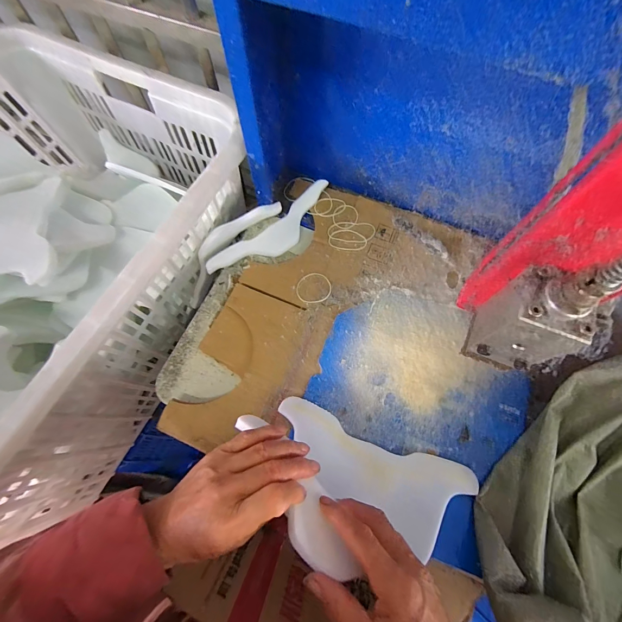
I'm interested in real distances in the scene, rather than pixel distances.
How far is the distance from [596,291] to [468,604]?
0.46 metres

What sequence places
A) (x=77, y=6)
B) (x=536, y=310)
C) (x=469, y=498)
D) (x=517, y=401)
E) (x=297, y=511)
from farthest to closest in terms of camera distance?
(x=77, y=6), (x=517, y=401), (x=469, y=498), (x=297, y=511), (x=536, y=310)

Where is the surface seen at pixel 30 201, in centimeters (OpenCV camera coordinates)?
(-45.2, -17.6, 50.1)

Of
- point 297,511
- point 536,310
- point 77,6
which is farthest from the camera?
point 77,6

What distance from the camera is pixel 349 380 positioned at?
0.45m

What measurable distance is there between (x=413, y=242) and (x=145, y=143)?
24.07 inches

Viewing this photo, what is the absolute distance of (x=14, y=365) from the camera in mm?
469

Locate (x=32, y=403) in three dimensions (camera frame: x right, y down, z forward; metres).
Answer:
(-0.301, 0.100, 0.336)

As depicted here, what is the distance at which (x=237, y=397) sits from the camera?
0.44m

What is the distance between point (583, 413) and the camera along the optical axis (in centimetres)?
38.1

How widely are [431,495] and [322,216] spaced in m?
0.45

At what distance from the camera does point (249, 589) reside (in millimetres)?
344

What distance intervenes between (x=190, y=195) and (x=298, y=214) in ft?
0.63

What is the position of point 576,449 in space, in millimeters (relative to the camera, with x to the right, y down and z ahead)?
(313, 164, 367)

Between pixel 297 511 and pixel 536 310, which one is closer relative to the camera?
pixel 536 310

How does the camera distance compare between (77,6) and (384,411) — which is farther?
(77,6)

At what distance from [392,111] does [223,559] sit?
2.007ft

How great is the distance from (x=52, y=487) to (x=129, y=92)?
74.6 centimetres

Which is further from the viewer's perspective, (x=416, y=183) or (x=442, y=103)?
(x=416, y=183)

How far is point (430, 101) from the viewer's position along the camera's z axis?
1.307 ft

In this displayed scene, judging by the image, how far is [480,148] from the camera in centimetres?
42.2

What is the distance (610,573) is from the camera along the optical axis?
14.13 inches

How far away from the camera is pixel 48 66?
619 mm
